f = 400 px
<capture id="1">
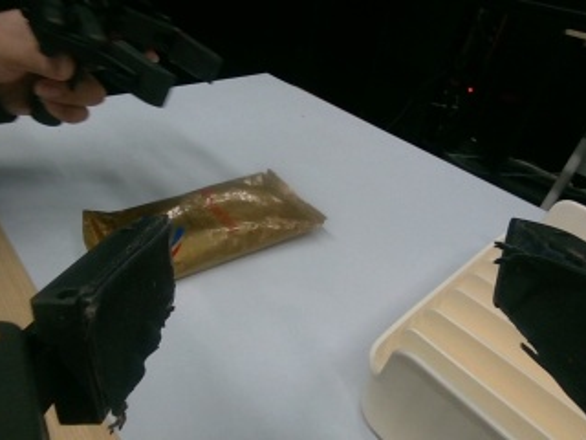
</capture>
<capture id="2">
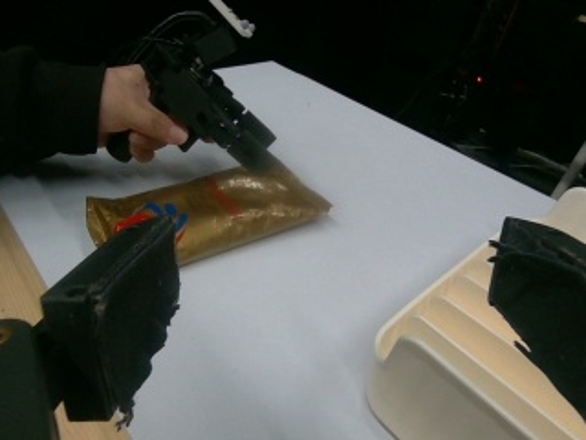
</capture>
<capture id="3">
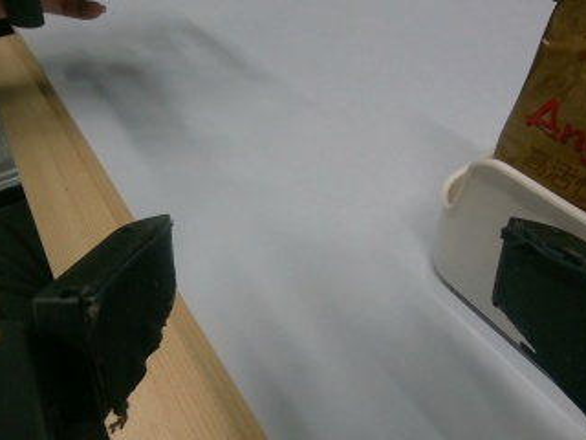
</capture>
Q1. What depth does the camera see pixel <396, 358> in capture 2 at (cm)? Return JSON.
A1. {"result_cm": 19.3}

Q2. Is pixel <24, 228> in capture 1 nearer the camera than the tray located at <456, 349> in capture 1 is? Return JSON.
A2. {"result": false}

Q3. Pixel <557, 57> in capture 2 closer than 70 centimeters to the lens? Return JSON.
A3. {"result": false}

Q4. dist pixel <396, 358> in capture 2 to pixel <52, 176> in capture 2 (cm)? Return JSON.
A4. {"result_cm": 36.2}

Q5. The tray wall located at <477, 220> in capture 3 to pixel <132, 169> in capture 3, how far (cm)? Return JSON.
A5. {"result_cm": 22.4}

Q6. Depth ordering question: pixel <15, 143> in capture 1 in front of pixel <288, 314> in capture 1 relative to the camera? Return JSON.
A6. {"result": false}

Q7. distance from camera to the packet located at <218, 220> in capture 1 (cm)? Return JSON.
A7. {"result_cm": 34.7}

